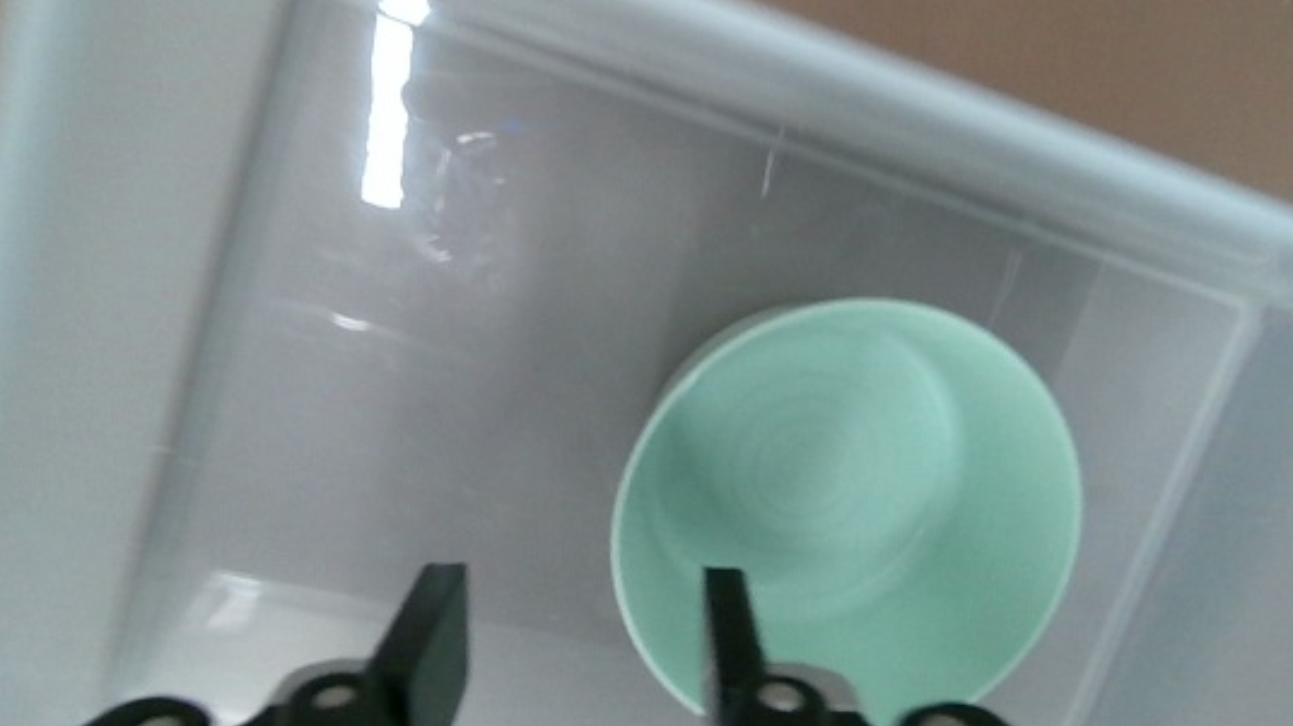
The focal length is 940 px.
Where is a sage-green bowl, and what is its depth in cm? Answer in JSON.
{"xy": [852, 493], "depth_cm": 26.3}
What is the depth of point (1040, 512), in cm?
24.0
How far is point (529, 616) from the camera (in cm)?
26.4
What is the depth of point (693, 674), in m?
0.228
